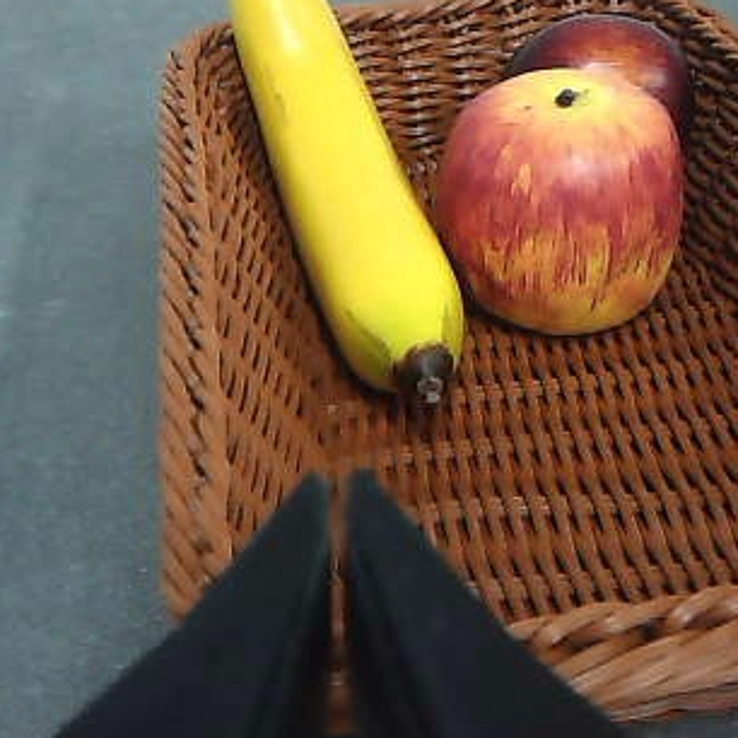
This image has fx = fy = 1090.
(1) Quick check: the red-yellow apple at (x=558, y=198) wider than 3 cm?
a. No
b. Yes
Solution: b
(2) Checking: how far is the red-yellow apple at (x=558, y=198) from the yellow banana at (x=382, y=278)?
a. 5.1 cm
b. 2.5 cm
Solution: a
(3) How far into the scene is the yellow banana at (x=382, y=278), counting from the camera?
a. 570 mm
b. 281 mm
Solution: b
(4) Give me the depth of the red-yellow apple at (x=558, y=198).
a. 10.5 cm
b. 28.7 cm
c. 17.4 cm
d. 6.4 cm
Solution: b
